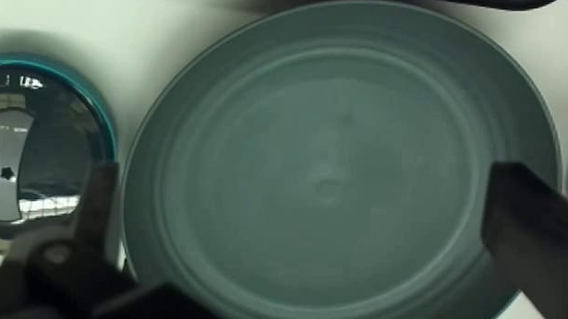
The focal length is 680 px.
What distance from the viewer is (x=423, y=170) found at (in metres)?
0.438

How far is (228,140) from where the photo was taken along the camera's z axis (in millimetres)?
407

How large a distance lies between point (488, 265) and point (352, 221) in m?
0.088

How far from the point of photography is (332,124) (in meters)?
0.414

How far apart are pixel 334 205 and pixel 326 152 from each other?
3.7 centimetres

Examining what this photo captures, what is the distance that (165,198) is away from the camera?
1.342ft

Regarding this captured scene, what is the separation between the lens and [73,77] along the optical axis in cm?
36.0

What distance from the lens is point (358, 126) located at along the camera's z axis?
418 millimetres

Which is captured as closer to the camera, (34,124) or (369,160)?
(34,124)

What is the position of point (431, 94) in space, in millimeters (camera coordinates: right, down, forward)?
(85, -39, 414)

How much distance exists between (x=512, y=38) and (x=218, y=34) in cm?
16.8

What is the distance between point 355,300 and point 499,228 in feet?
1.041

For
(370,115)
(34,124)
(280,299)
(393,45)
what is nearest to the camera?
(34,124)

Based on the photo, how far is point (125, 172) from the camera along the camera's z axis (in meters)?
0.370

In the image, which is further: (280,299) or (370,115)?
(280,299)

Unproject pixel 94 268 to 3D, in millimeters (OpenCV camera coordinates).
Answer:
(-31, 18, 110)

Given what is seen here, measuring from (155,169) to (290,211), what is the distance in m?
0.092

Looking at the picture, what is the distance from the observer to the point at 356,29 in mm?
378

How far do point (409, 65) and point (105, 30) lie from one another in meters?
0.175

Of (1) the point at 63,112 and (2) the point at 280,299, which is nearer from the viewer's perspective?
(1) the point at 63,112

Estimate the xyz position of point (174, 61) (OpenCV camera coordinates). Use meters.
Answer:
(-0.063, -0.057, 0.385)

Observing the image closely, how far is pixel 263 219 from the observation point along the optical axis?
1.432 ft

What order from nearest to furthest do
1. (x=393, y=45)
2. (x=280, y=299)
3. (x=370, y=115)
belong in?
(x=393, y=45)
(x=370, y=115)
(x=280, y=299)
